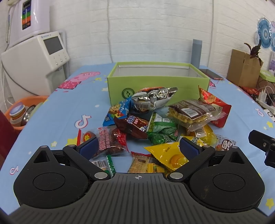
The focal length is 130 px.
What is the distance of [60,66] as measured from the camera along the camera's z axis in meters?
0.63

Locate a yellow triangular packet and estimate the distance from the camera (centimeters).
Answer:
(164, 153), 17.1 centimeters

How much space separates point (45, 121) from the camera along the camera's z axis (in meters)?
0.30

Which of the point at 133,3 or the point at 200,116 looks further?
the point at 133,3

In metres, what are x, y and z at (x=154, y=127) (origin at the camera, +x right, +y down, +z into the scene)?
(0.029, 0.038, 0.256)

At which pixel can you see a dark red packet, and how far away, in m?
(132, 124), 0.238 m

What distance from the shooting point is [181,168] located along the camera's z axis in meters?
0.07

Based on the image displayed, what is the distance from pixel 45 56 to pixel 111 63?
1.339ft

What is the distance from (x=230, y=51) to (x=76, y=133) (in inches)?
42.75

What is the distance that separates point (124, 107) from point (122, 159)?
4.70 inches

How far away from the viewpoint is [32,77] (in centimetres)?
52.0

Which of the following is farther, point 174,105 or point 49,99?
point 49,99

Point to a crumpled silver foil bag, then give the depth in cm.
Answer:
[152,100], 25.0 cm

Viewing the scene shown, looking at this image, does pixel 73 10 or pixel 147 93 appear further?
pixel 73 10

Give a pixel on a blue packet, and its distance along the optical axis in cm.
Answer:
(118,110), 28.0 cm

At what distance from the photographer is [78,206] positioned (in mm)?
37

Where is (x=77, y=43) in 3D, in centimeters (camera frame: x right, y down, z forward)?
(-39.9, -41.3, 67.2)

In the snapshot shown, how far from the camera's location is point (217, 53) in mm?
751

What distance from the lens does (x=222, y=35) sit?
0.67 metres

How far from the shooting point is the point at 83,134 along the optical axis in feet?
0.81

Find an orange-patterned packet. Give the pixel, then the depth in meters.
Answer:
(146, 165), 0.191 meters

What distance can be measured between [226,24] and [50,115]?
1138 mm

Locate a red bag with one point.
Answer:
[223,109]
